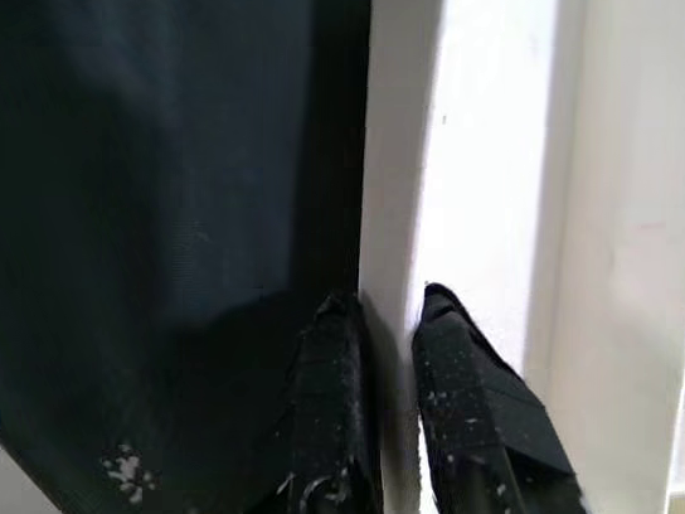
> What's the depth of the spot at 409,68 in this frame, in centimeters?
about 7.8 centimeters
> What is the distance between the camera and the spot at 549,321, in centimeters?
about 15.7 centimeters
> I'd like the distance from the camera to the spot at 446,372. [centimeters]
about 7.0 centimeters
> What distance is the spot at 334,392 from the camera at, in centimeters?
about 6.8 centimeters
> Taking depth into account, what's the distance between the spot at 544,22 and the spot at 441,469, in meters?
about 0.122 meters
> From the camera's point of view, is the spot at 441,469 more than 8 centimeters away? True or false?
false
